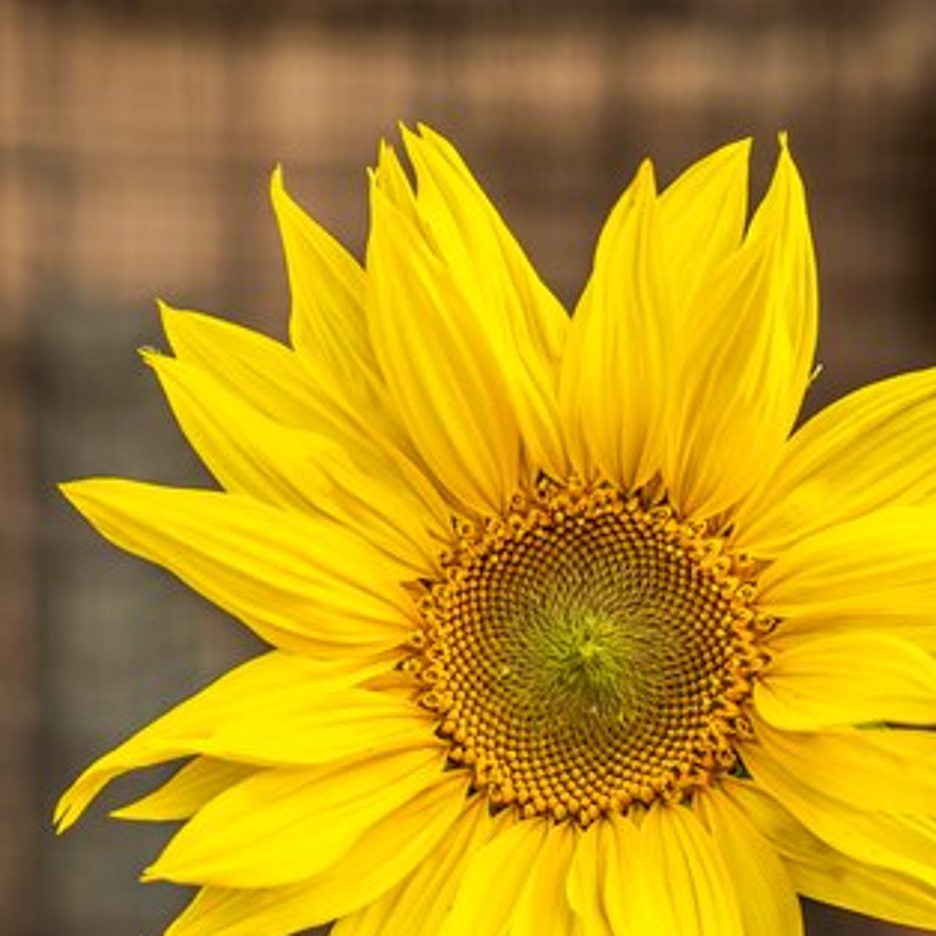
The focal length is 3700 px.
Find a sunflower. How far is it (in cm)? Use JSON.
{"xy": [585, 639], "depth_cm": 56.9}
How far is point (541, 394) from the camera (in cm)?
56.3
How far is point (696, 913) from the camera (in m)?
0.53
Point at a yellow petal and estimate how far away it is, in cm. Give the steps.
Pixel: (743, 356)
Edge pixels: (699, 517), (788, 150)
Apparent size = √((788 − 699)² + (517 − 150)²) = 378 px
Real size ≈ 5.5 cm
Distance = focal length × real size / apparent size = 3700 × 5.5 / 378 = 53.8 cm
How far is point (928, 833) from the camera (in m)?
0.52
